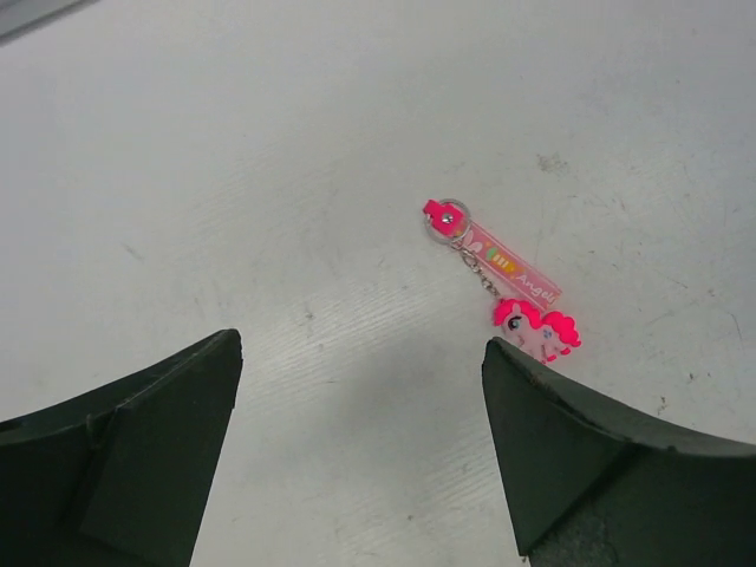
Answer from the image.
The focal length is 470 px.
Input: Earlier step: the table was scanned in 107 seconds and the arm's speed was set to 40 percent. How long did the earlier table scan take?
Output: 107 seconds
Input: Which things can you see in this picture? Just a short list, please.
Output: Keychain with charm and tag, pale surface, two dark gripper fingers
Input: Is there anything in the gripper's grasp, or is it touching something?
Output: Nothing
Input: Please find the distance between the pink tag at [510, 266] and the gripper's fingertips. Give it in millimeters. Number only.
Output: 174
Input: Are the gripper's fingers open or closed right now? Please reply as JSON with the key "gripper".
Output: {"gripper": "open"}
Input: How far left or right should I steer the arm to line up with the pink pony charm at [540, 327] (millimeters)?
Output: 106 right
